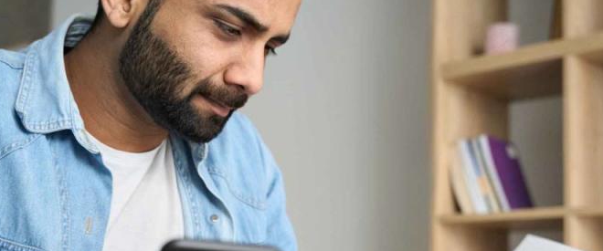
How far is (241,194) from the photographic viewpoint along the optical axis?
63.9 inches

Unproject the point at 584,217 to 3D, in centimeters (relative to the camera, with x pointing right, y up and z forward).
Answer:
(62, -20, 212)

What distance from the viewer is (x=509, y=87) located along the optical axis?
8.13ft

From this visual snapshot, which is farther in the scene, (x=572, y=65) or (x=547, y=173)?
(x=547, y=173)

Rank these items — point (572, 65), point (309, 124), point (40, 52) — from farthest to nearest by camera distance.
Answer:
point (309, 124) > point (572, 65) > point (40, 52)

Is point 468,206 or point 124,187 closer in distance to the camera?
point 124,187

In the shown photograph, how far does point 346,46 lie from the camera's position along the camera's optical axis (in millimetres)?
3046

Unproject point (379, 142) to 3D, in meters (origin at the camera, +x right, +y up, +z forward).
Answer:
(0.24, -0.05, 2.92)

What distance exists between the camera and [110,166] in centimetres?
148

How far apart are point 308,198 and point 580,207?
114 centimetres

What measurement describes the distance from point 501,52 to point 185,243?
169 cm

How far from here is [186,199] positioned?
155 cm

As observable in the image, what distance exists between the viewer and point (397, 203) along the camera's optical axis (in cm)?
284

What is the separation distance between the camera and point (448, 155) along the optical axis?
2.40m

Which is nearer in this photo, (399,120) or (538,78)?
(538,78)

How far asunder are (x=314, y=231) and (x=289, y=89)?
480 millimetres

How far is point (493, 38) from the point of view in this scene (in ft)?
7.82

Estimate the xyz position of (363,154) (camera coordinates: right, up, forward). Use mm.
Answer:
(189, -90, 2952)

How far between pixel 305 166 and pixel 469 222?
88cm

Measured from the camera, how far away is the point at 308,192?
10.1 ft

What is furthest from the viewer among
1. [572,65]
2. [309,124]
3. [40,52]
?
[309,124]

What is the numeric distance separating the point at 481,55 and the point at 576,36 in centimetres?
38

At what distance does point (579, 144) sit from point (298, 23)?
49.6 inches
